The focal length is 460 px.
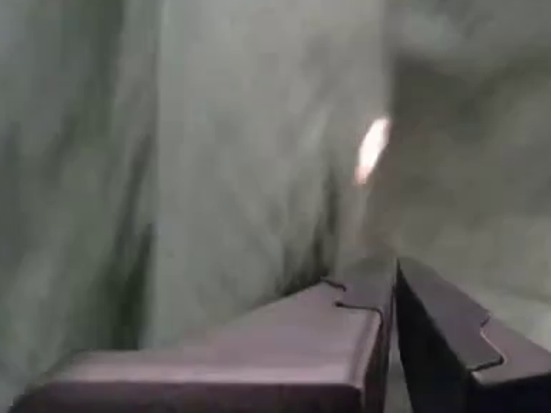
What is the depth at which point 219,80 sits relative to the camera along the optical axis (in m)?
0.118

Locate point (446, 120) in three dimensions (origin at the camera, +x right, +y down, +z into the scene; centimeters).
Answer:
(5.6, -2.8, 14.5)

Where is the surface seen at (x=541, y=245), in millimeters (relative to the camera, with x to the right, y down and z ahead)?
(91, 14, 147)

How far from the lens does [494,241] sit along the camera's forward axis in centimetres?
14.4

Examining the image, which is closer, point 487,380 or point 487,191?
point 487,380

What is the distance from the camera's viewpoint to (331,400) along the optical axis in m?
0.034

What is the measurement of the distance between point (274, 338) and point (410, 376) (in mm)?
37

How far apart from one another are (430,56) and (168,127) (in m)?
0.086

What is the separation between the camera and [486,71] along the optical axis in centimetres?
14.6

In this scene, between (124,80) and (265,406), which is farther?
(124,80)

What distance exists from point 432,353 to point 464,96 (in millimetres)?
104

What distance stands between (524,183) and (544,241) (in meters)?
0.021

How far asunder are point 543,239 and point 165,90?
0.128 m

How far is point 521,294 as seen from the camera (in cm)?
14.4

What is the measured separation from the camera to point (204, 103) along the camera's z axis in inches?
4.59

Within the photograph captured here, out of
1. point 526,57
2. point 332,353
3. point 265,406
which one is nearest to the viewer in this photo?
point 265,406

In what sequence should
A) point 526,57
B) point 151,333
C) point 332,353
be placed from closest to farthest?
point 332,353 < point 151,333 < point 526,57

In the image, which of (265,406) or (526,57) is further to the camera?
(526,57)

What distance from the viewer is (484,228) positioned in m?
0.144

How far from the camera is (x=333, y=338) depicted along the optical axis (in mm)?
62

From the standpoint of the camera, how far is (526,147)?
14.7 centimetres

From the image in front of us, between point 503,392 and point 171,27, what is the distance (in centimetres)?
10.6

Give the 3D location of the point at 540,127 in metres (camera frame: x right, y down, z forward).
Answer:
(0.092, -0.028, 0.148)
